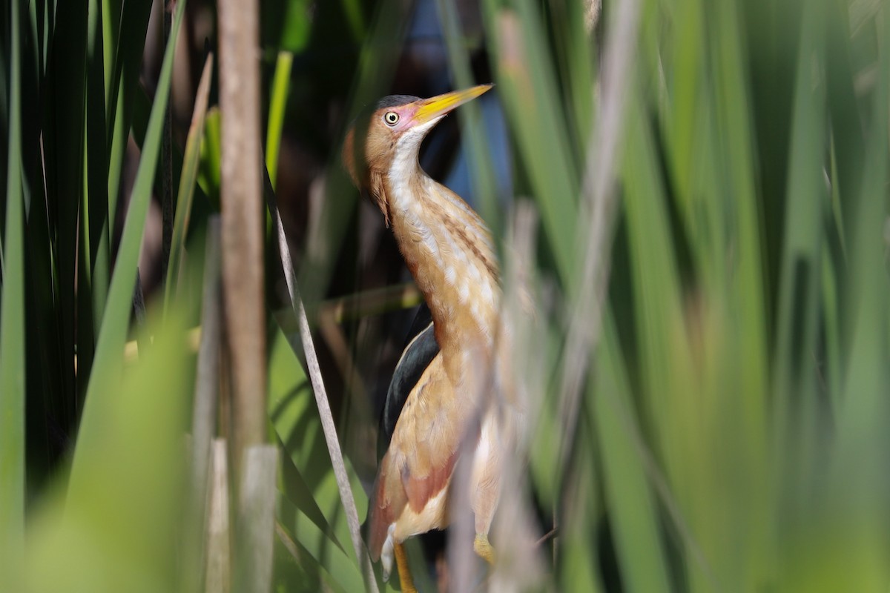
Q: What distance is there between the spot at pixel (579, 390) and the sunlit grass blade at (187, 185)?
A: about 0.258 metres
Q: How far apart are the spot at pixel (173, 363) and the spot at pixel (625, 320) in real space, point to point?
A: about 0.205 metres
Q: the depth at the sunlit grass blade at (187, 185)?
A: about 0.688 metres
Q: How far does the camera sit from the spot at pixel (78, 250)?
A: about 0.690 metres
Q: What's the camera depth reading for the spot at pixel (625, 320)?
A: about 0.567 metres
Q: Which of these two is further from the camera: the spot at pixel (579, 390), the spot at pixel (173, 363)?
A: the spot at pixel (579, 390)
